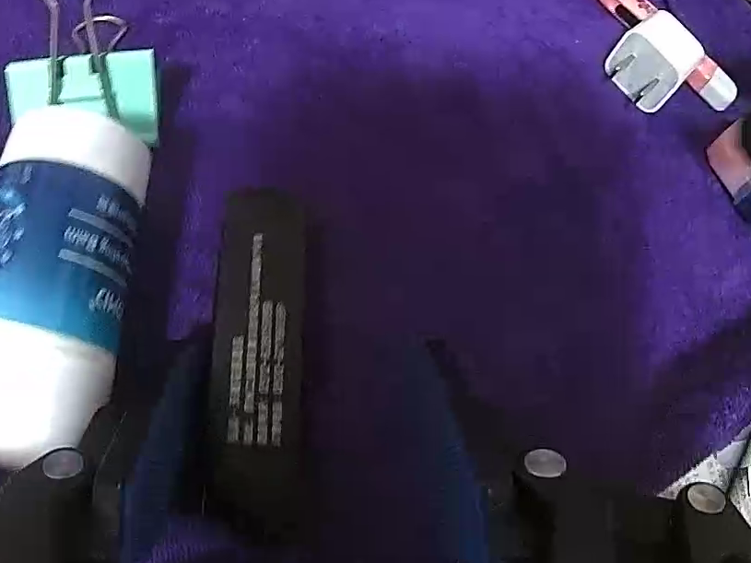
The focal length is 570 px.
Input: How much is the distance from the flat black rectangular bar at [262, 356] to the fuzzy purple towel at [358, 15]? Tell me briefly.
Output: ~0.12m
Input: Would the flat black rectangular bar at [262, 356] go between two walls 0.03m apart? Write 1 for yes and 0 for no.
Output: 1
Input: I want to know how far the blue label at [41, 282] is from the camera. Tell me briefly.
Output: Around 0.10m.
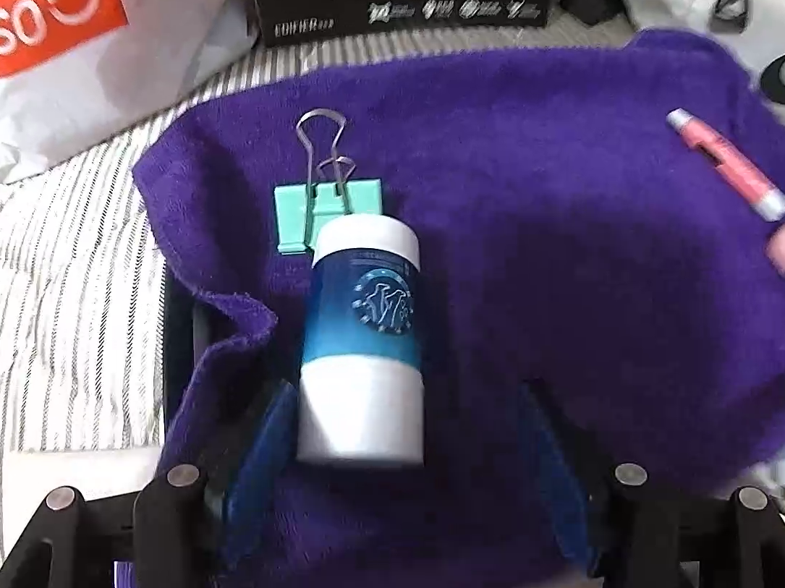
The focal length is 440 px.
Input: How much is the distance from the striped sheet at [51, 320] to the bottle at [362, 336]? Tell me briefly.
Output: ~0.17m
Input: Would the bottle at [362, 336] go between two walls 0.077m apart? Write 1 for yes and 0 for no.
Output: 1
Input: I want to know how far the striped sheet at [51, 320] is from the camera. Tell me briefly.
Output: Around 0.16m.
